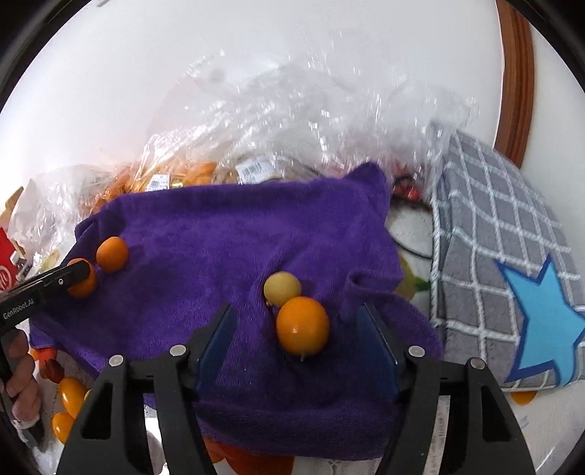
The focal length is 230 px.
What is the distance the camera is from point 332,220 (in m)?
0.21

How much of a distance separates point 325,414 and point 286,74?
1.230 ft

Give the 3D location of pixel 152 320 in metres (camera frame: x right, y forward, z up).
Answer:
(-0.117, 0.147, -0.059)

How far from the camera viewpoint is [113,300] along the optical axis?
15.8 centimetres

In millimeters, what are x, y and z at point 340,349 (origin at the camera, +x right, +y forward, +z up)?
(26, 126, -62)

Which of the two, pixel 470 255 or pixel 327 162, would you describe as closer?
pixel 470 255

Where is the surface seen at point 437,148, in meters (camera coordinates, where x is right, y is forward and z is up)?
(0.135, 0.172, 0.097)

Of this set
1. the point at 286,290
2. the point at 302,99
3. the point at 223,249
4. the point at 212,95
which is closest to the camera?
the point at 286,290

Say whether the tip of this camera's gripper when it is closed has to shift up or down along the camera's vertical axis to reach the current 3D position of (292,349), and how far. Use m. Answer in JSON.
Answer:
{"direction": "down", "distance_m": 0.021}

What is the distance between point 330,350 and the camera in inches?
4.99

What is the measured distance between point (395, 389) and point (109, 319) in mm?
220

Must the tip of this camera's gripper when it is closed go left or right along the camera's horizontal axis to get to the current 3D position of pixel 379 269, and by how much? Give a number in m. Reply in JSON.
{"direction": "right", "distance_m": 0.052}

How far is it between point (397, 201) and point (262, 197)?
6.53 inches

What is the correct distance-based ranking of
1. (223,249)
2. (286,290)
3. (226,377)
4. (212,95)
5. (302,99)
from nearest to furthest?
(226,377) → (286,290) → (223,249) → (302,99) → (212,95)

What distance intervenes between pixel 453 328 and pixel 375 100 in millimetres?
212

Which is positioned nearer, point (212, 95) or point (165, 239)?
point (165, 239)

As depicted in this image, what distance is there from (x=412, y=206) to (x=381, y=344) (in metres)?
0.23

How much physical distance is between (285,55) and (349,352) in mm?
389

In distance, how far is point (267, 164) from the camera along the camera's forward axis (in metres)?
0.26

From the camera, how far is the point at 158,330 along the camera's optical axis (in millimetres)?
141

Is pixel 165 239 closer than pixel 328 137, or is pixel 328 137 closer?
pixel 165 239

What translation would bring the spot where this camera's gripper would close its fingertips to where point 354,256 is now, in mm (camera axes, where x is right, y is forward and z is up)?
(42, 38, 30)

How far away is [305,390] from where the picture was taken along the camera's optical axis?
11.0 cm

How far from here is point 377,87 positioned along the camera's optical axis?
0.17 m

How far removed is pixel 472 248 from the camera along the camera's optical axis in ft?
0.51

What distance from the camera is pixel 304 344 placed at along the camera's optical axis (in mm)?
116

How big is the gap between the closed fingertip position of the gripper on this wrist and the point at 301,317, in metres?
0.008
